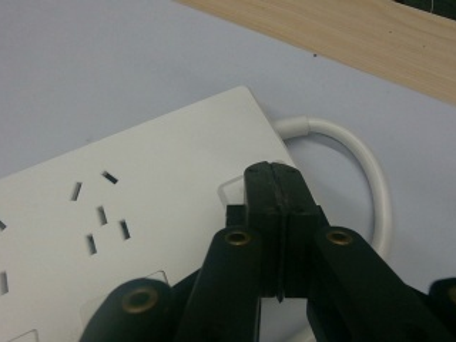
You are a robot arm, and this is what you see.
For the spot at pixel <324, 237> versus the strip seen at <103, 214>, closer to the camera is the spot at pixel <324, 237>.
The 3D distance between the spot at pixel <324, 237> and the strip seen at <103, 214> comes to 86mm.
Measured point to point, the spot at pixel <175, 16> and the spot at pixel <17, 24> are 108mm apart.
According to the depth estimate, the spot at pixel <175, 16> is 207mm from the camera.
